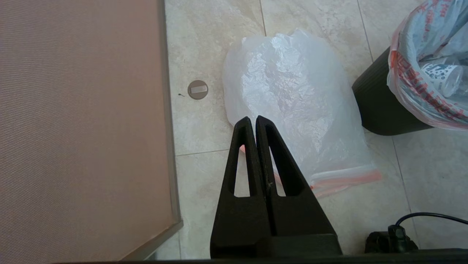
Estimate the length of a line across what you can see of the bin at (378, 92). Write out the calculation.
True size ≈ 17.9 cm
Edge pixels: (366, 69), (401, 134)
Apparent size = sqrt((401 - 366)^2 + (134 - 69)^2) = 74 px
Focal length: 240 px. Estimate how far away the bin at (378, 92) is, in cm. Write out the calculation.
Depth = focal length * true size / apparent size = 240 * 17.9 / 74 = 58.1 cm
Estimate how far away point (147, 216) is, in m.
0.441
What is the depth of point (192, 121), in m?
0.678
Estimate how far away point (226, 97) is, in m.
0.600
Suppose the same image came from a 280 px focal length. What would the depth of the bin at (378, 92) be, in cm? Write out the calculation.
Depth = focal length * true size / apparent size = 280 * 17.9 / 74 = 67.7 cm
